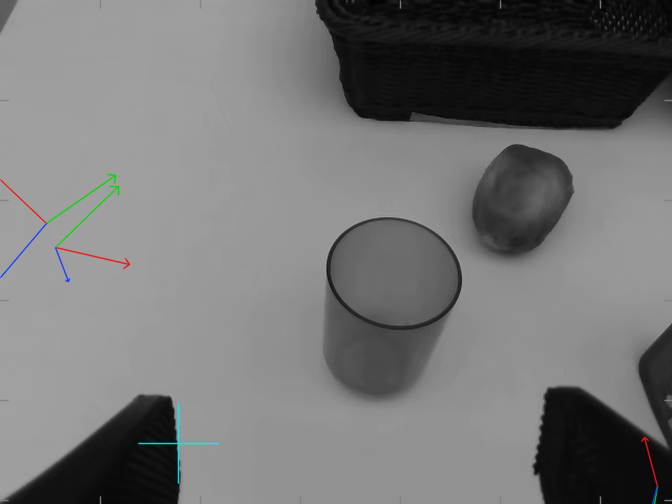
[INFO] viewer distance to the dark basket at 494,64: 18.8 inches
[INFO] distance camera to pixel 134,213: 18.2 inches
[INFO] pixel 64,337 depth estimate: 15.8 inches
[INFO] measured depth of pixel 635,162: 21.0 inches
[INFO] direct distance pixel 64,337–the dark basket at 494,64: 13.9 inches
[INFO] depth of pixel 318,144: 20.4 inches
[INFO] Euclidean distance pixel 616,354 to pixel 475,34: 9.5 inches
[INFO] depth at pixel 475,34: 17.8 inches
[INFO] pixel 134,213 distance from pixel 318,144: 6.1 inches
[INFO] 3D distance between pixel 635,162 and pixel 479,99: 5.6 inches
